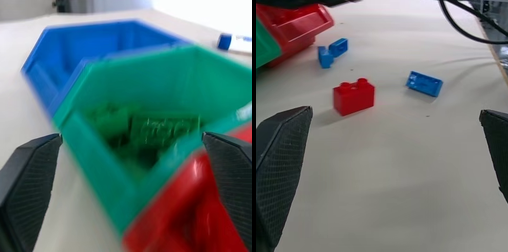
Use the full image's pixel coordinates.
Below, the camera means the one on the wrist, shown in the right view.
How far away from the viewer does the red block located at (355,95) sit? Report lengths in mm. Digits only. 205
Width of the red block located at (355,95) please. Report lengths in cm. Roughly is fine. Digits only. 4
